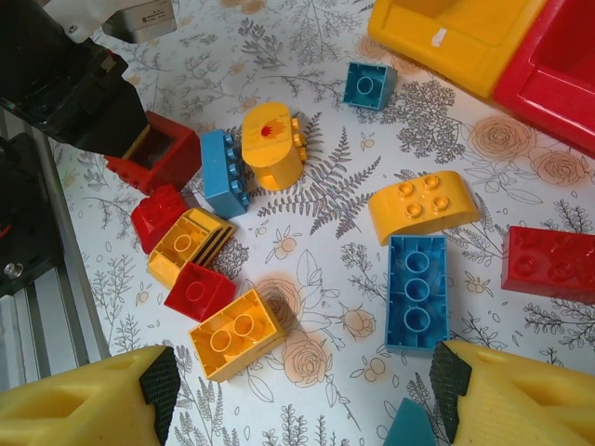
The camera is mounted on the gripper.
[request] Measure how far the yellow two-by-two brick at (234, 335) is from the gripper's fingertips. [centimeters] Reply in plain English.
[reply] The yellow two-by-two brick at (234, 335) lies roughly 12.9 centimeters from the fingertips.
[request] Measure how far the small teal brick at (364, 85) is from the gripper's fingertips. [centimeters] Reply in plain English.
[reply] The small teal brick at (364, 85) lies roughly 24.2 centimeters from the fingertips.
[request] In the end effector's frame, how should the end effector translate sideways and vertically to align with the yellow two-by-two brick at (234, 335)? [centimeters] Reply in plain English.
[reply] The in-plane displacement from the gripper axis to the yellow two-by-two brick at (234, 335) amounts to 3.9 centimeters left and 7.8 centimeters down.
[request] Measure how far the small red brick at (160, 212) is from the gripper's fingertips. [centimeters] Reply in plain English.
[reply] The small red brick at (160, 212) lies roughly 21.6 centimeters from the fingertips.
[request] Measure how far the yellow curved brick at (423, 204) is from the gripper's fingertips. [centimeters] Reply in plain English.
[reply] The yellow curved brick at (423, 204) lies roughly 15.4 centimeters from the fingertips.
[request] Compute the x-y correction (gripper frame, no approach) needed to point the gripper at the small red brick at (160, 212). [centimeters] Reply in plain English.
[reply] The alignment correction needed for the small red brick at (160, 212) in the gripper's frame is 10.6 centimeters left and 3.8 centimeters down.
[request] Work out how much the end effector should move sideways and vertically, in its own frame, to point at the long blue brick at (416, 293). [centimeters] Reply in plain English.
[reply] To center the long blue brick at (416, 293) on the tool axis, the gripper moves 6.4 centimeters right and 4.7 centimeters down.
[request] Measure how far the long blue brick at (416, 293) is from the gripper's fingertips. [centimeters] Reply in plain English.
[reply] The long blue brick at (416, 293) lies roughly 12.3 centimeters from the fingertips.
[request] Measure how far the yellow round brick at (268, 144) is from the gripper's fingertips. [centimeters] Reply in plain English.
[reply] The yellow round brick at (268, 144) lies roughly 19.3 centimeters from the fingertips.
